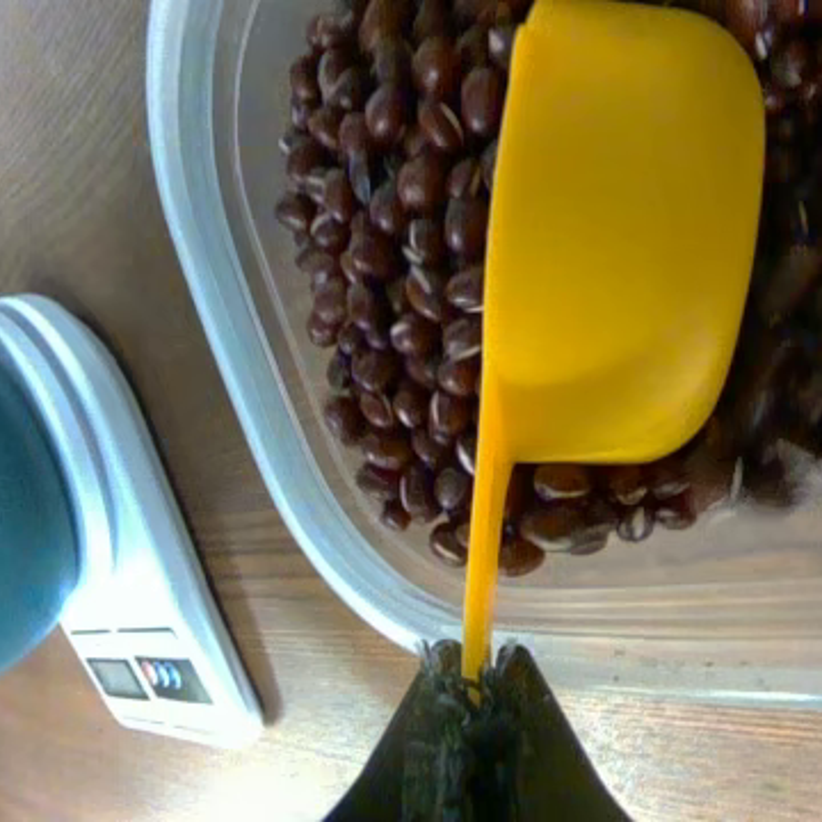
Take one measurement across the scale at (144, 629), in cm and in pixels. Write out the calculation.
True size ≈ 21.5 cm
Opposite edges: (12, 298), (190, 738)
Size in the image = √((190 - 12)² + (738 - 298)²) = 475 px
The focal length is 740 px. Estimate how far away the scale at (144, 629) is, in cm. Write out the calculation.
Depth = focal length · true size / size in the image = 740 · 21.5 / 475 = 33.5 cm
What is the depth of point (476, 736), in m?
0.076
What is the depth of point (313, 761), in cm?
30.6
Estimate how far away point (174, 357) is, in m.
0.290
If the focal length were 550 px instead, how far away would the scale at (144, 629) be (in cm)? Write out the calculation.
Depth = focal length · true size / size in the image = 550 · 21.5 / 475 = 24.9 cm
